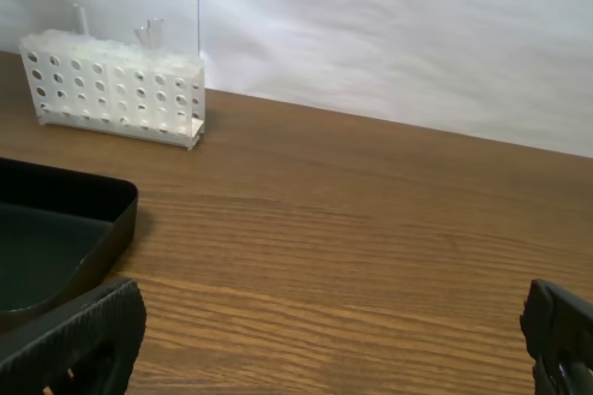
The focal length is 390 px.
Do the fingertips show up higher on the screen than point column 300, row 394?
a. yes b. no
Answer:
a
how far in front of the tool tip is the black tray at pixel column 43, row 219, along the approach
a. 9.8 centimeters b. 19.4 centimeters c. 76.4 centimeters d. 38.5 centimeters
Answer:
b
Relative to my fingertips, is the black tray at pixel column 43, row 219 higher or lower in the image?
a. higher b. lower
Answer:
a
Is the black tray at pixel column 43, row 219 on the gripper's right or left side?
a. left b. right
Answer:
a
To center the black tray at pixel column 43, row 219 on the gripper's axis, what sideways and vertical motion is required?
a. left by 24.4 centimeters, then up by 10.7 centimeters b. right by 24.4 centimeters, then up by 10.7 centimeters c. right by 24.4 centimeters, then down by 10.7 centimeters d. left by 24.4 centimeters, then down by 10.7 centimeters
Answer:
d
